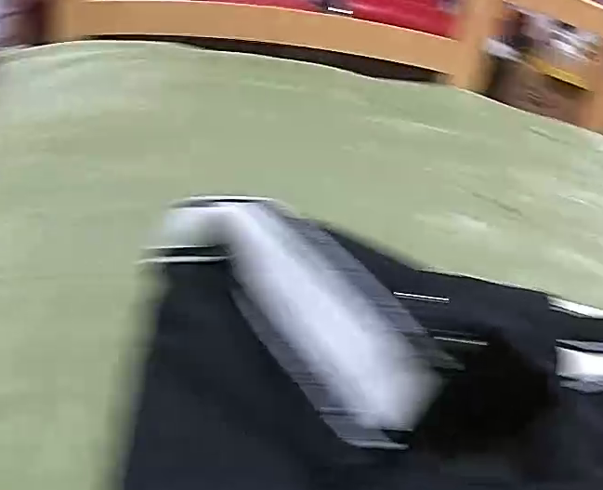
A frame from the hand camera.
Distance of the surface at (152, 22) from the lens?
A. 35.0 inches
B. 71.9 inches
-> A. 35.0 inches
Give me the depth of the surface at (59, 137).
A. 40.1 inches
B. 14.3 inches
C. 67.3 inches
D. 23.9 inches
-> D. 23.9 inches
Is the camera more than 20 inches away from the surface at (499, 163)?
A. No
B. Yes
-> B. Yes
Which is the more distant of the surface at (155, 372) and the surface at (285, 201)?
A. the surface at (285, 201)
B. the surface at (155, 372)
-> A. the surface at (285, 201)
What depth does the camera see the surface at (544, 244) at?
A. 11.1 inches
B. 22.0 inches
-> B. 22.0 inches
Tell me how far into the scene the surface at (428, 242) sits, measured from the camera.
A. 31.6 inches
B. 12.9 inches
C. 20.2 inches
-> C. 20.2 inches
How far apart are the surface at (59, 137) and the surface at (499, 163) in real space, point to point?
A. 21.2 inches
B. 11.4 inches
C. 39.3 inches
-> A. 21.2 inches
